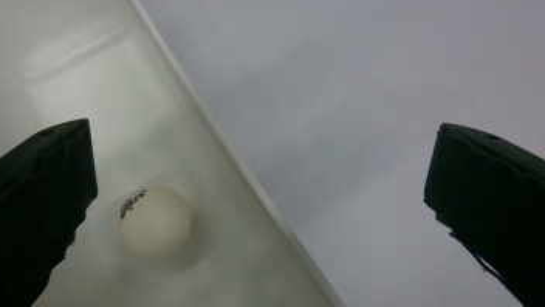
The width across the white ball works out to 3.9 centimeters.
